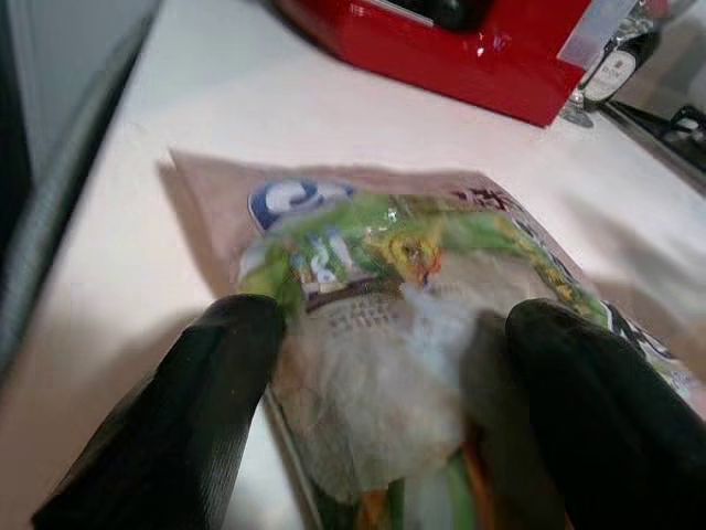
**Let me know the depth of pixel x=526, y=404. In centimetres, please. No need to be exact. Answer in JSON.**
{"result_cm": 9}

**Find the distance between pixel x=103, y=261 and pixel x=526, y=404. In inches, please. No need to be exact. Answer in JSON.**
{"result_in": 4}

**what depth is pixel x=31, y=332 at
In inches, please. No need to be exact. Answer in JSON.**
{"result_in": 4}

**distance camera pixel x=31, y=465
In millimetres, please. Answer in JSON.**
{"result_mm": 77}

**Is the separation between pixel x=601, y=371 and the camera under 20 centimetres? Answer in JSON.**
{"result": true}

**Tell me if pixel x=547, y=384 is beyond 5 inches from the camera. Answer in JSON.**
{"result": false}

